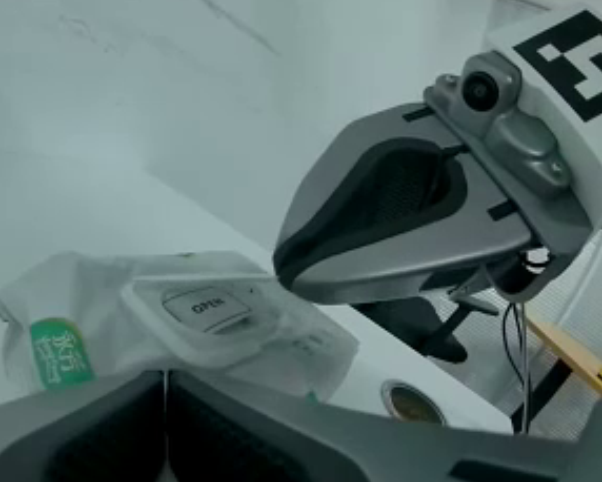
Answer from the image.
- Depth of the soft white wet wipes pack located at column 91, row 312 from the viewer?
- roughly 10.9 cm
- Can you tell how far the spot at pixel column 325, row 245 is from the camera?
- roughly 13.1 cm
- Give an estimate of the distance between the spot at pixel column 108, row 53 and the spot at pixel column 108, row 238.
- roughly 30.8 cm
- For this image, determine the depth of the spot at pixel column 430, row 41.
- roughly 204.5 cm
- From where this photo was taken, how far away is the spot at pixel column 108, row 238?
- roughly 25.8 cm
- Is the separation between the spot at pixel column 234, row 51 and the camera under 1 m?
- yes
